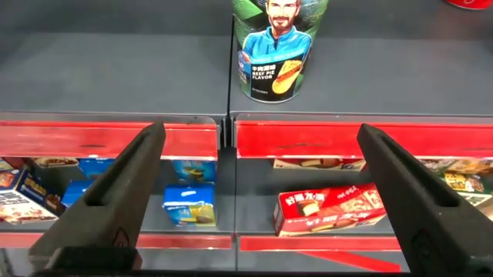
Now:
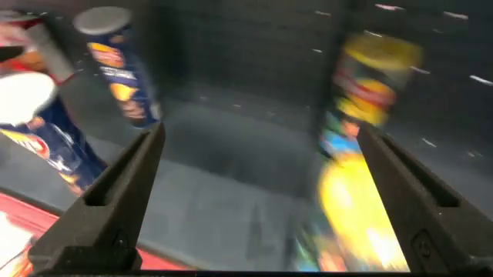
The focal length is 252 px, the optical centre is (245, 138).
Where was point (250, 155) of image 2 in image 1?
[163, 11]
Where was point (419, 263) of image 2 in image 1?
on the gripper
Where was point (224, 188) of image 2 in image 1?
[136, 42]
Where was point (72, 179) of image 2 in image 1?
out of view
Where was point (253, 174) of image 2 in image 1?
[170, 24]
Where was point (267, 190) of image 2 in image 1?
[191, 34]
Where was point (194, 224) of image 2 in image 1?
[103, 80]
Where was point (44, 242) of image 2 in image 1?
on the gripper
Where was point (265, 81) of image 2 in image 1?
out of view
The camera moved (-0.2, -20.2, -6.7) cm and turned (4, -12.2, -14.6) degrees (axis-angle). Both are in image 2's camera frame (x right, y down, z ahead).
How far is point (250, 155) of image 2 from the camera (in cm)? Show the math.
Same point in image 1: (163, 11)
Lens distortion: small
Without the rotation = (163, 11) rotated by (-4, 12.2, 14.6) degrees = (250, 27)
Parallax in y = 27 - 155 = -128 px
Pixels from centre = 27 - 138 = -111 px
Depth = (focal length * move down - pixels from centre * move ahead) / parallax = (252 * (-20.2) - (-111) * (-6.7)) / (-128) = (-5090.4 - 743.7) / (-128) = -5834.1 / (-128) = 45.6 cm
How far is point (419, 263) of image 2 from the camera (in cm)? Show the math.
Same point in image 1: it moves with the camera, so can't triangulate
Depth: about 8.0 cm
